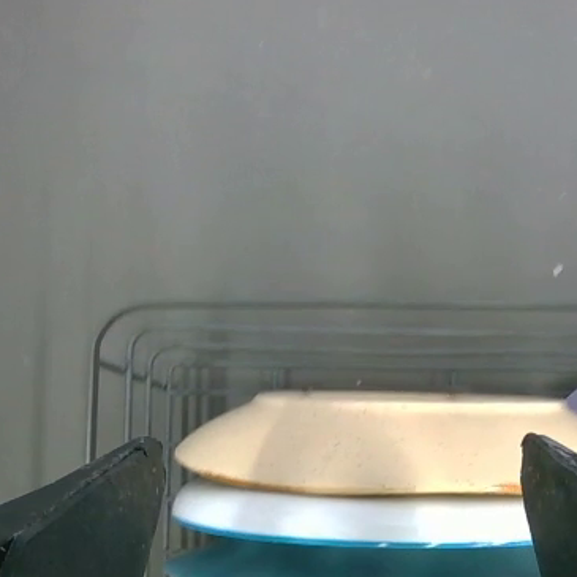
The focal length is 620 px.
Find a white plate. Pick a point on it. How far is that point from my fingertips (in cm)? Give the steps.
Where the fingertips would meet: at (339, 452), depth ~ 14.9 cm
White plate: at (209, 506), depth ~ 21.4 cm
Forward = object depth - fingertip depth = 21.4 - 14.9 = 6.5 cm
Right of the fingertips ~ -4.5 cm
Down from the fingertips ~ 2.7 cm
Total distance = sqrt(forward**2 + right**2 + down**2) = sqrt(6.5**2 + (-4.5)**2 + 2.7**2) = 8.4 cm
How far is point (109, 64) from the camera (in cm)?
37.9
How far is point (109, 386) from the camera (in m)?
0.367
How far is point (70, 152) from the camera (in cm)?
37.2
